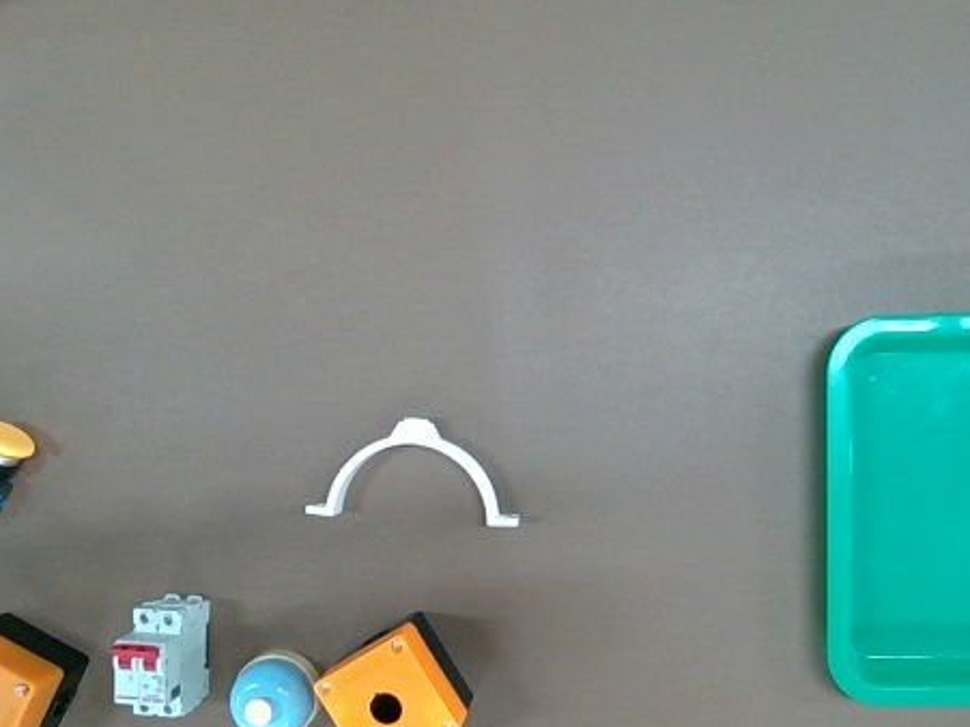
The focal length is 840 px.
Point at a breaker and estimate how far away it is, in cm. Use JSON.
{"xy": [162, 672], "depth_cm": 55.6}
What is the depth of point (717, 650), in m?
0.60
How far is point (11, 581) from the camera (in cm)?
63.1
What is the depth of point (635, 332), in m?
0.58
